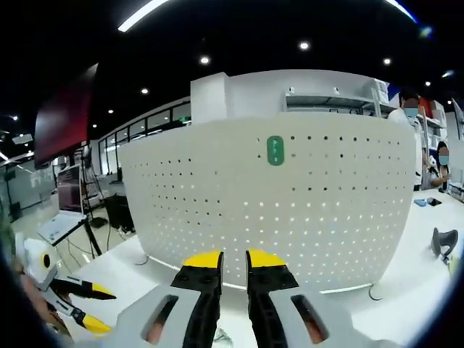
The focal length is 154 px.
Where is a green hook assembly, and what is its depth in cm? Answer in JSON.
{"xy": [275, 150], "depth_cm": 22.1}
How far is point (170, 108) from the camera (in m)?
3.52
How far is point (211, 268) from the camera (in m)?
0.08
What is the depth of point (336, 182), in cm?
19.8
